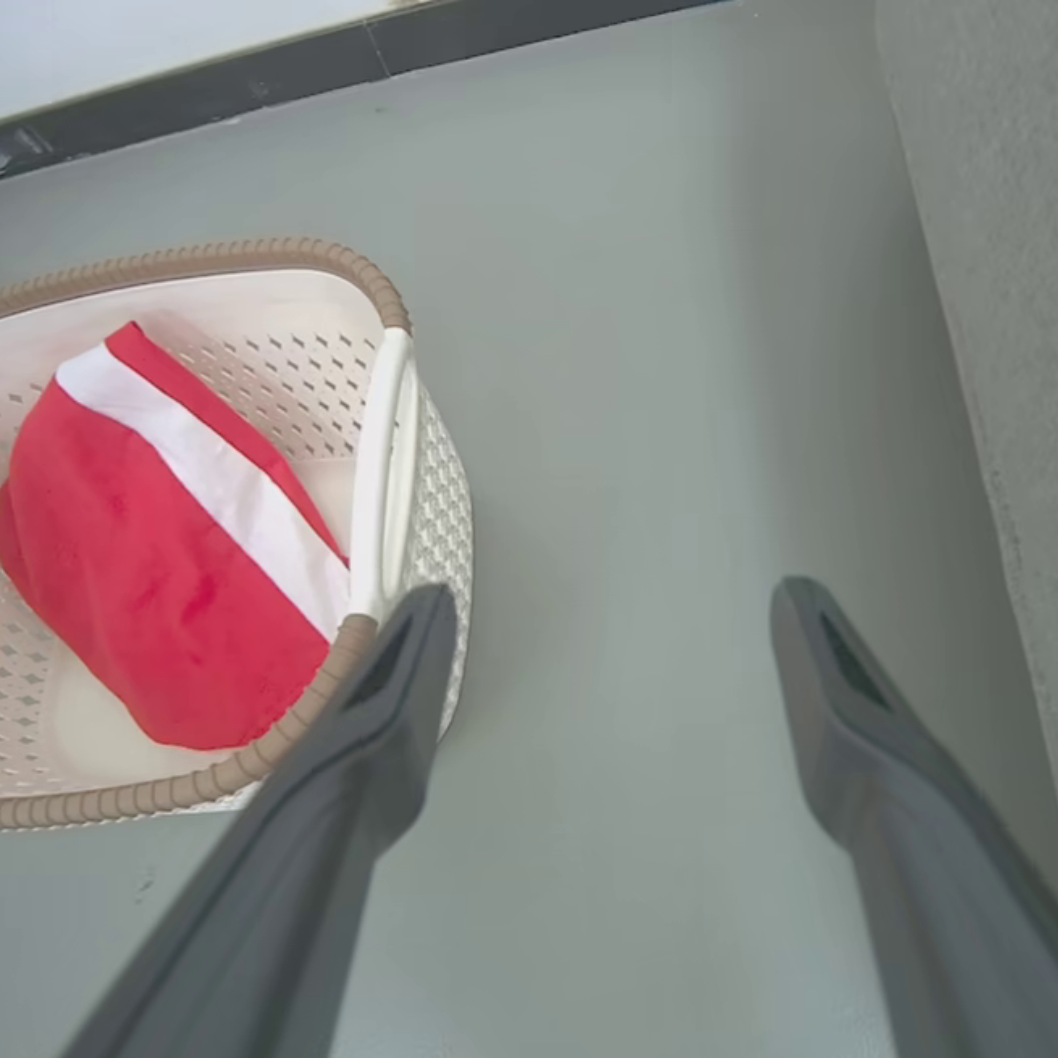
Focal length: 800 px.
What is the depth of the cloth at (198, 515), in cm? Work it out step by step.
True size ~ 14.9 cm
Edge pixels: (63, 640), (272, 448)
Size in pixels = sqrt((272 - 63)**2 + (640 - 448)**2) = 284 px
Distance = focal length * true size / size in pixels = 800 * 14.9 / 284 = 42.0 cm
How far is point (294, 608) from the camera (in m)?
0.390
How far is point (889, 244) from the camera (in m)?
0.459
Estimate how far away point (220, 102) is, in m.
0.632
